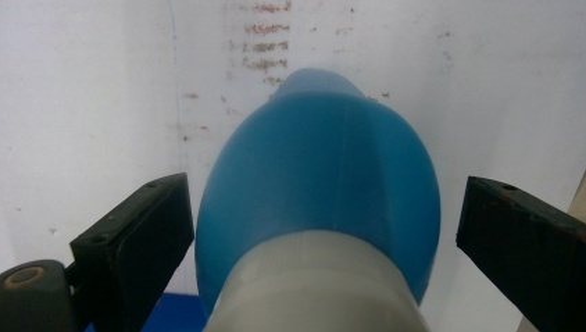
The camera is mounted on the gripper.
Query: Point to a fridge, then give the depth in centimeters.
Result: Can't see any fridge
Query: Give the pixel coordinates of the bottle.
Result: (325, 172)
